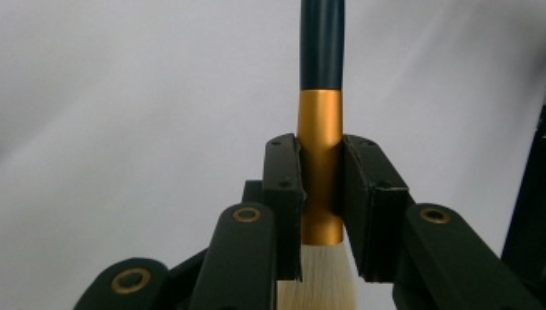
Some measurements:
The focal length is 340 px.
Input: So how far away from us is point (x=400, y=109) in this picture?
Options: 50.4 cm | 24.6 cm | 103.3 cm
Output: 24.6 cm
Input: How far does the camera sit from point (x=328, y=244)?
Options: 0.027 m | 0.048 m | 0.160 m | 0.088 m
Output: 0.088 m
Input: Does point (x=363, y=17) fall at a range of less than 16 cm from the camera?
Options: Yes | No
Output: No
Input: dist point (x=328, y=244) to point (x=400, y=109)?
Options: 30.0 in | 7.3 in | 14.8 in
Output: 7.3 in
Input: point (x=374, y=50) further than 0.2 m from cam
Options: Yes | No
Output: Yes
